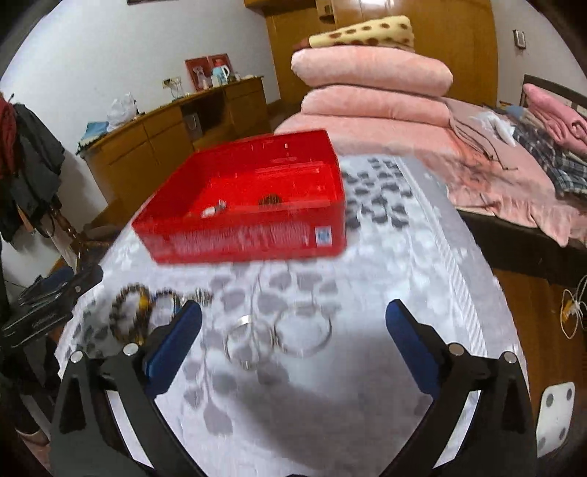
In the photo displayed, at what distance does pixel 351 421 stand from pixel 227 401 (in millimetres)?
94

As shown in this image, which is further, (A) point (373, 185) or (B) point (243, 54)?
(B) point (243, 54)

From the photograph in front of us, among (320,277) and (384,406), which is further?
(320,277)

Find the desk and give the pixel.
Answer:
(421, 235)

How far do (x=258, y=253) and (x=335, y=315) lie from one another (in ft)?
0.325

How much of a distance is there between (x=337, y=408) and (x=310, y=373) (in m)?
0.035

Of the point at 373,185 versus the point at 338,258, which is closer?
the point at 338,258

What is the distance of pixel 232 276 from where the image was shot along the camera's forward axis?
0.231m

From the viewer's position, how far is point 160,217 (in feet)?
0.904

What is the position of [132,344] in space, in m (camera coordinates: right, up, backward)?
(-0.062, -0.039, -0.063)

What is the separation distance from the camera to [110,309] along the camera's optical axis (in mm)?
210

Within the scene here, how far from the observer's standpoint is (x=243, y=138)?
7.118 feet

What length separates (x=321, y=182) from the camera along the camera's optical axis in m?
0.344

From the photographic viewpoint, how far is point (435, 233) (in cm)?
22.8

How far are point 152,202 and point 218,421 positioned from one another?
0.270m

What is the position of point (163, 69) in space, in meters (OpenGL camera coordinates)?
(-1.302, 1.701, -1.458)

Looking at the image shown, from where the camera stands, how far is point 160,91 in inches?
60.79

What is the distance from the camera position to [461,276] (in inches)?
7.10
